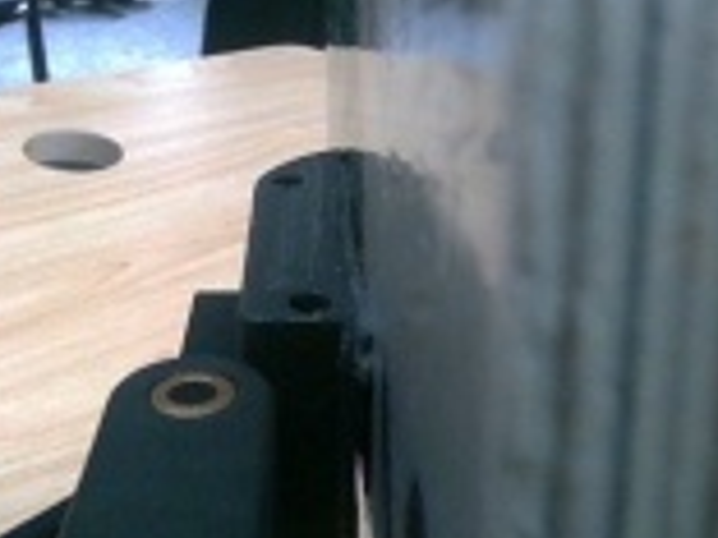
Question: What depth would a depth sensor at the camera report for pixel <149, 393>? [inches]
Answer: 3.2in

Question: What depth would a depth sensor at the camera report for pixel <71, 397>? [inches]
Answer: 13.4in

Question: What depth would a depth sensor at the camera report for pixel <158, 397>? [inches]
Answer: 3.2in

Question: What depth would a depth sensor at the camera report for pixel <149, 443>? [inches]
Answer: 2.9in

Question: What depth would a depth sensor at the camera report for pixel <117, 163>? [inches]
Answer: 19.7in

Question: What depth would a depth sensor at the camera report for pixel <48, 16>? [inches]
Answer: 95.6in

